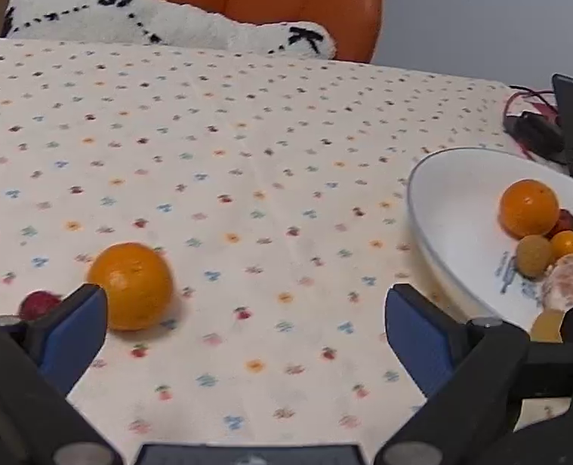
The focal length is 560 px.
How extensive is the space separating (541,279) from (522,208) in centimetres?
4.9

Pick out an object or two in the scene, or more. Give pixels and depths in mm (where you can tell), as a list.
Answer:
- white plate (450,215): 361 mm
- small red fruit (38,304)

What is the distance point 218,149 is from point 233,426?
21.1 centimetres

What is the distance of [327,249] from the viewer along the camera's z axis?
326mm

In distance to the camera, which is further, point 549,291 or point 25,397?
point 549,291

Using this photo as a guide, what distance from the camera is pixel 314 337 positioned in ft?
0.891

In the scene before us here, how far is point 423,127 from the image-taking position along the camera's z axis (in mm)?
481

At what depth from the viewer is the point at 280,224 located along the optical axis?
0.333m

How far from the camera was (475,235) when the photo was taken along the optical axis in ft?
1.189

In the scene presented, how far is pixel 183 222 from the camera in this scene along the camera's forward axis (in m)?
0.312

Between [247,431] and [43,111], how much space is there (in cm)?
26.9

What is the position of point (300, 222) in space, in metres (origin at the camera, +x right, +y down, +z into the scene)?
(0.008, -0.006, 0.335)

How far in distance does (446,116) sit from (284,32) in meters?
0.307

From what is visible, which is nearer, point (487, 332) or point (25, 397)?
point (25, 397)

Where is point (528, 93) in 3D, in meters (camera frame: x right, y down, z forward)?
(0.315, -0.170, 0.664)

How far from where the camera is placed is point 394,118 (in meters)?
0.495

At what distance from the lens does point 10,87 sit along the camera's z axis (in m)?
0.378

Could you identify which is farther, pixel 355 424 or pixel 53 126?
pixel 53 126
